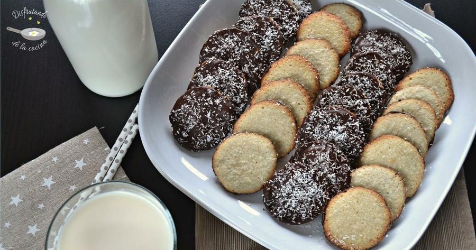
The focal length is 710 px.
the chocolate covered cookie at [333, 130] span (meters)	0.052
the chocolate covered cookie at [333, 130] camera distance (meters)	0.566
